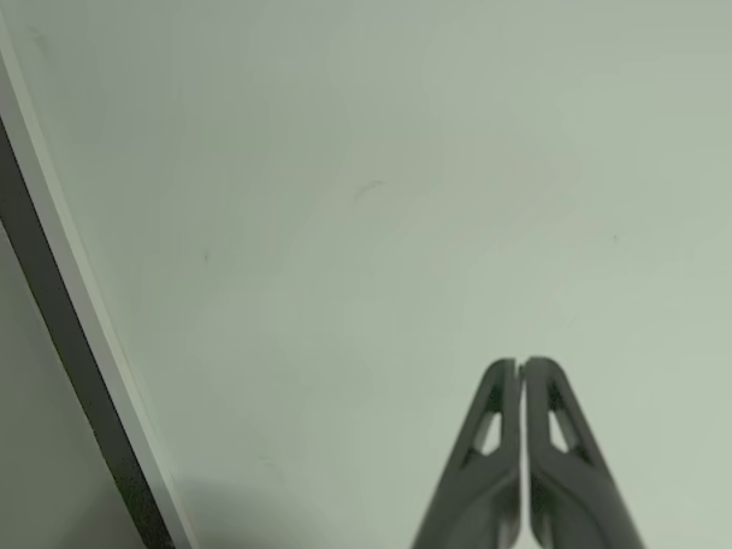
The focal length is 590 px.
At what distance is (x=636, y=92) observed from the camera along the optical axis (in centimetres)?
50.2

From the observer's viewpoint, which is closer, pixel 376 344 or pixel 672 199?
pixel 672 199

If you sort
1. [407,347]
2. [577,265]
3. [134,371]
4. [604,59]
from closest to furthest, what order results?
[604,59] → [577,265] → [407,347] → [134,371]

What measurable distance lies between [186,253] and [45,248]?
0.15 metres

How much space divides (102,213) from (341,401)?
31.7cm

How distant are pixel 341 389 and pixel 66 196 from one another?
342 mm

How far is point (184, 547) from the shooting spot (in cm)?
87.1

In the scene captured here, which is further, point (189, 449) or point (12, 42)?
point (189, 449)

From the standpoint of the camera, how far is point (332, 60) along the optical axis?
1.820 ft

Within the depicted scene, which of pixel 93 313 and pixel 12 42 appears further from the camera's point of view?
pixel 93 313

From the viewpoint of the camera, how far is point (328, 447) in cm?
75.4

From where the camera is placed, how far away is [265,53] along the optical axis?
22.27 inches

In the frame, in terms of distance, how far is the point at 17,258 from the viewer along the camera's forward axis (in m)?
0.71

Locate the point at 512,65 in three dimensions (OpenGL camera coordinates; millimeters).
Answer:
(129, 185, -519)

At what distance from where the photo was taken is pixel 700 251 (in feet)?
1.78

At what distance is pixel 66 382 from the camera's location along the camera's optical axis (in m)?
0.77

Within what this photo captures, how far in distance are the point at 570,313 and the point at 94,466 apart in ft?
2.06

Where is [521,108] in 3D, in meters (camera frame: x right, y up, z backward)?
(0.142, 0.152, -0.532)

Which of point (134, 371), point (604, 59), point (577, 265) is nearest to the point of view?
point (604, 59)

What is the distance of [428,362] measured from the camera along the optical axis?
66.9cm

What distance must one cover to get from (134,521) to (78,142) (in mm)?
525

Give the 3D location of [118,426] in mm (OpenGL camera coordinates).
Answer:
(-301, -192, -797)

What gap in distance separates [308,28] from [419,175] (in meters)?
0.15
